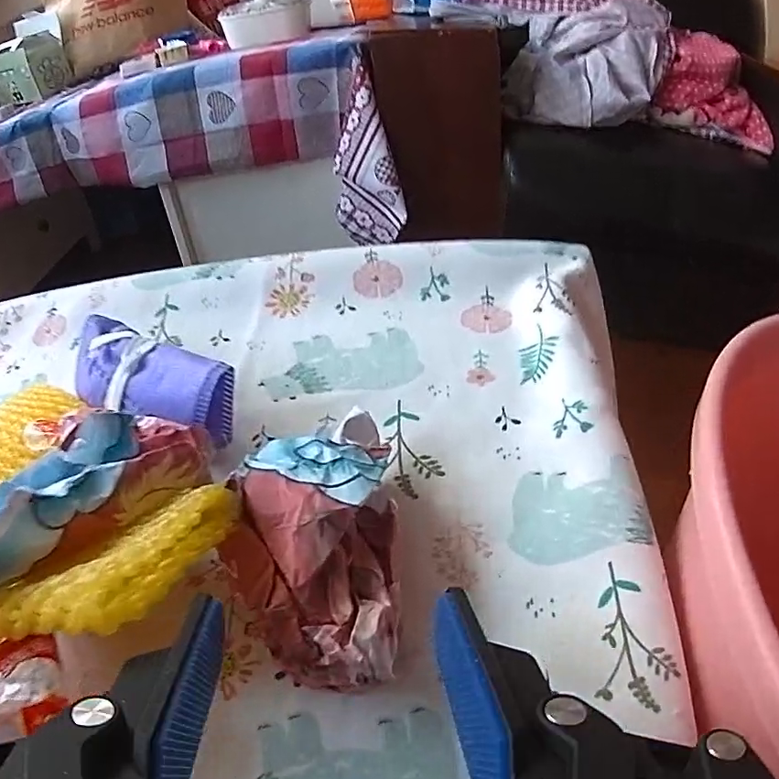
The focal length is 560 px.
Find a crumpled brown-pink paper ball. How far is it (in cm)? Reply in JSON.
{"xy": [327, 571], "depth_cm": 13.9}
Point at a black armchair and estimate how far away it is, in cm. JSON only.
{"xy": [654, 190], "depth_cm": 68.1}
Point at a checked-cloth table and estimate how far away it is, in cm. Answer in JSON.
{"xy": [162, 123], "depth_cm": 78.6}
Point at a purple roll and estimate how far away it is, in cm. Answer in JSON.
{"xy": [153, 379], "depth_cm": 20.3}
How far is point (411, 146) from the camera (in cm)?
73.5
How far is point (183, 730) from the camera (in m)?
0.08
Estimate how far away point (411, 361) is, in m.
0.23
